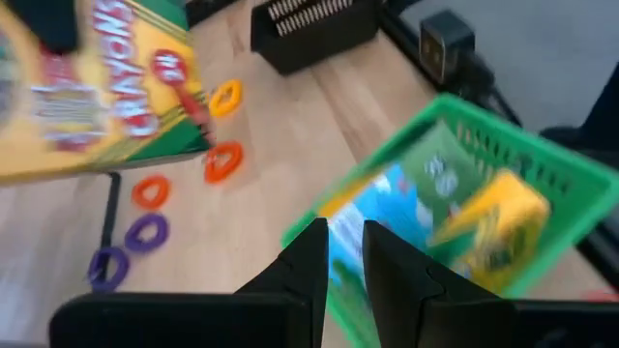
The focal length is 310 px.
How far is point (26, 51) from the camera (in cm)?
9.2
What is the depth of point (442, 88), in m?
0.291
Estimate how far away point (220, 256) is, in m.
0.283
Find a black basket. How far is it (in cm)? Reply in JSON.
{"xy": [291, 51], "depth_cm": 36.2}
